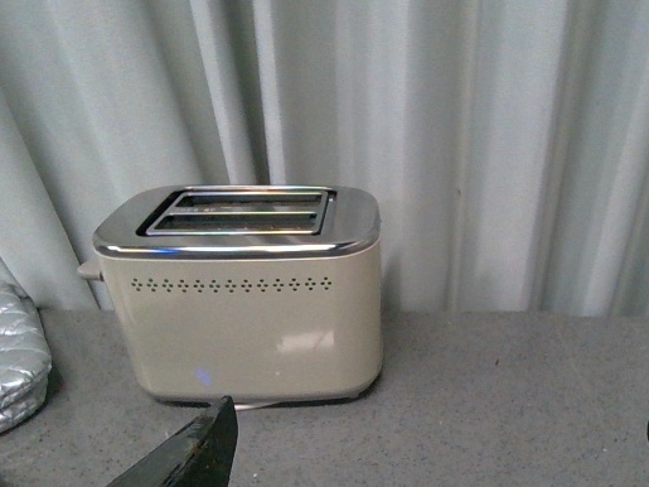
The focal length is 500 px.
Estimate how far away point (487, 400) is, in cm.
52.3
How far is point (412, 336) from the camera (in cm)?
62.6
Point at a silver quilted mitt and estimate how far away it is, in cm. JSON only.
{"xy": [19, 360], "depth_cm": 50.3}
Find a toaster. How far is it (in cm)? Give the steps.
Position in the image: (243, 288)
Edges: (110, 294), (379, 294)
Size in the image = 379 - 110 = 269 px
Real size ≈ 23.7 cm
Depth = focal length × real size / size in the image = 500 × 23.7 / 269 = 44.1 cm
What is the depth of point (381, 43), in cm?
53.4
